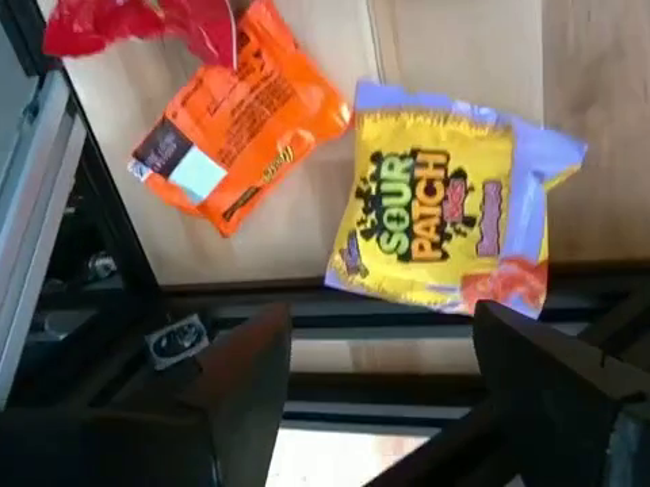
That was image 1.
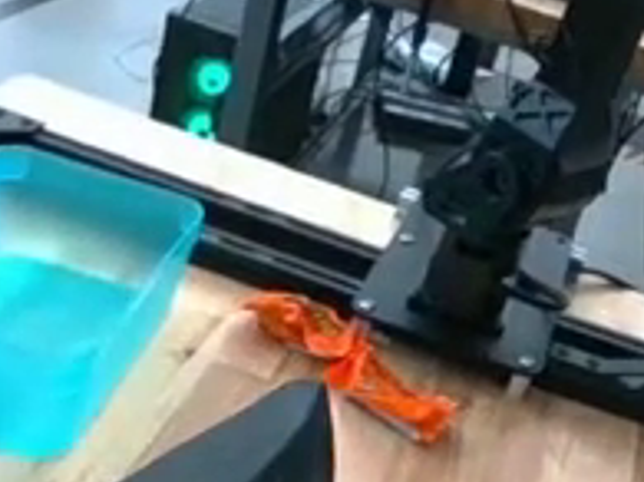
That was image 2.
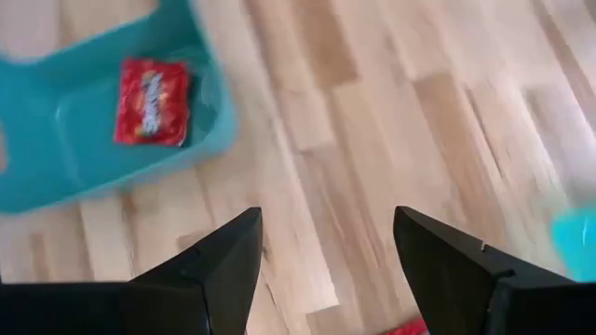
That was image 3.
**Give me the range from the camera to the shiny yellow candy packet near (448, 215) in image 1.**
roughly 14.3 centimetres

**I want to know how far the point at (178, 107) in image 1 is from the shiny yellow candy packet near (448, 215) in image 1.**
roughly 10.4 centimetres

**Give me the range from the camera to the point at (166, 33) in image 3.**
roughly 28.2 centimetres

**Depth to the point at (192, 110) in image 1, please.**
roughly 16.1 centimetres

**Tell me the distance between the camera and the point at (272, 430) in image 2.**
roughly 9.3 centimetres

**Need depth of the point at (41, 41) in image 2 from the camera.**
roughly 345.3 centimetres

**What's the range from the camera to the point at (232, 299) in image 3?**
roughly 7.5 centimetres

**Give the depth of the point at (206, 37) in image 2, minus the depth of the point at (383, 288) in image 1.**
210.1 centimetres

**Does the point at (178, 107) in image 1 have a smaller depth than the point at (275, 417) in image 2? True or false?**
false

